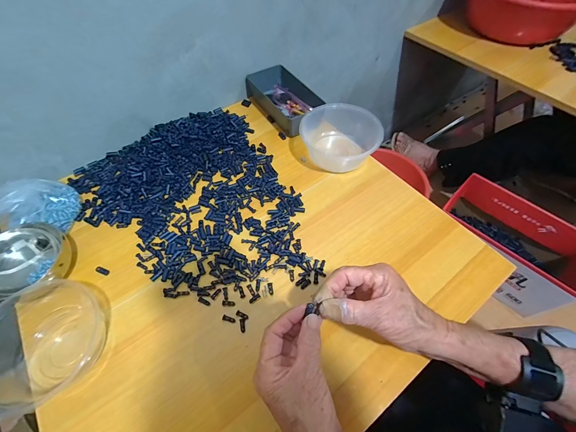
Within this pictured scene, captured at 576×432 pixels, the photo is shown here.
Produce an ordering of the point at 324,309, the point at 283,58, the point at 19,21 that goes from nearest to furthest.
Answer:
the point at 324,309 → the point at 19,21 → the point at 283,58

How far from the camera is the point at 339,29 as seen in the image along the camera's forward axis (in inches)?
25.59

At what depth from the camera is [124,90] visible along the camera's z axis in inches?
18.47

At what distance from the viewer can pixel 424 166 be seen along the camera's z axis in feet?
3.54

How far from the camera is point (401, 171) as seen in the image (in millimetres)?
1011

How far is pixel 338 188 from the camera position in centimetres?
48.4

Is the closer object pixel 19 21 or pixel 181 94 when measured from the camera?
pixel 19 21

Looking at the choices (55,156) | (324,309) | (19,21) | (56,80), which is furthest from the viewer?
(55,156)

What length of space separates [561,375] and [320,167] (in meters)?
0.40

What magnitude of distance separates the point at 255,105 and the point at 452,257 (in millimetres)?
494

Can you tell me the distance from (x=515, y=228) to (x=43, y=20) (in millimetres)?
1204

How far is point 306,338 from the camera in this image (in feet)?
0.87

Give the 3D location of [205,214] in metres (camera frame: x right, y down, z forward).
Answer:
(-0.136, -0.002, 0.452)

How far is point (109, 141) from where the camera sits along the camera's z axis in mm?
515

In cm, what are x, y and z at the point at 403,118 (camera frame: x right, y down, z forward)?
(57.6, -48.3, 135.8)

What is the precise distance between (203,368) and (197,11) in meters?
0.54

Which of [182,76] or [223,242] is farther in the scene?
[182,76]

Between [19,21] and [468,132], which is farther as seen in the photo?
[468,132]

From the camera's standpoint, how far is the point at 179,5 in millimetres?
438

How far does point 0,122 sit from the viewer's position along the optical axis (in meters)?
0.40

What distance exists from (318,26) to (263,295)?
1.928ft

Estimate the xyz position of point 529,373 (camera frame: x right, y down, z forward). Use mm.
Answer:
(227, 148, 257)

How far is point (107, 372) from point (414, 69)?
4.510ft
